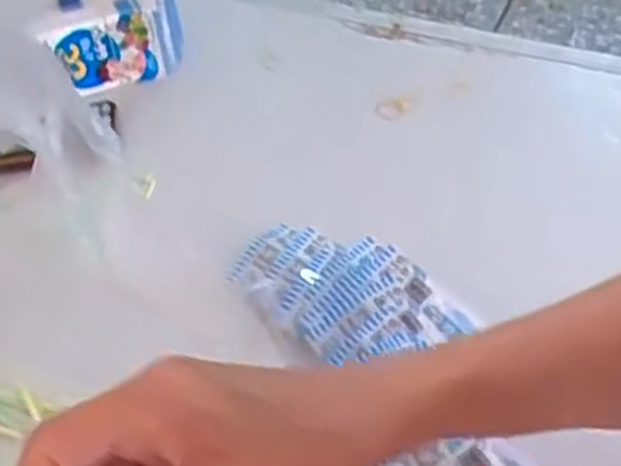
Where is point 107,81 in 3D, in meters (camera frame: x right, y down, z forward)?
(-0.171, -0.129, 0.751)

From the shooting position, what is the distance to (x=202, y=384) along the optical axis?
294mm

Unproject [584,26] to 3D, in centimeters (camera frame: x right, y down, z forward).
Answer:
(73.7, -55.7, 228.7)

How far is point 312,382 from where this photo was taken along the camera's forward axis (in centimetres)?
30.2

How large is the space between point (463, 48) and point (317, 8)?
14.7 cm

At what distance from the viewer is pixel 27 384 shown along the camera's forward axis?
52.7cm

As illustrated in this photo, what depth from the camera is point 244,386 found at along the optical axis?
0.296 metres

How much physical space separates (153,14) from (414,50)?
231 mm

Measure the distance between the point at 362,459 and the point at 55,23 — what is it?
528 mm

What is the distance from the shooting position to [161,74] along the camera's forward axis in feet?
2.493

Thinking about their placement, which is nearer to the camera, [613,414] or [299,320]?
[613,414]

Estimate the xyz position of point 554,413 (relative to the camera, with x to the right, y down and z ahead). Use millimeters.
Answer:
(98, 72, 344)

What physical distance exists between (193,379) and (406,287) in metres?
0.249

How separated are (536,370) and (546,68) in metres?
0.481

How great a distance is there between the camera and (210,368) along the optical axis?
0.308 m

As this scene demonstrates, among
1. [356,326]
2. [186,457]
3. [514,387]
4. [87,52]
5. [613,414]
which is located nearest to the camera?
[186,457]

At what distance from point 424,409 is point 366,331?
0.206m

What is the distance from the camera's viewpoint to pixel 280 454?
0.286 m

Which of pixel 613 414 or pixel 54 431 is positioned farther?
pixel 613 414

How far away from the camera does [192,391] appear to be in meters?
0.291

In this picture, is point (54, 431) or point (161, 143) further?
point (161, 143)

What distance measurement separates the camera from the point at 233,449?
0.933 ft

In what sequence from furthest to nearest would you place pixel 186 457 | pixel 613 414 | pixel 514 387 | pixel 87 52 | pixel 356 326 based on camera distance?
pixel 87 52, pixel 356 326, pixel 613 414, pixel 514 387, pixel 186 457
